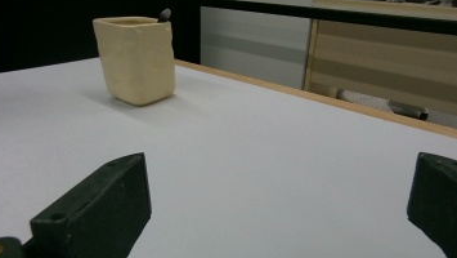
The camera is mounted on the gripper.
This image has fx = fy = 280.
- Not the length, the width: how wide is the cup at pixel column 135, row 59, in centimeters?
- 10 centimeters.
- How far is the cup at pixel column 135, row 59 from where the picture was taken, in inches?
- 14 inches.
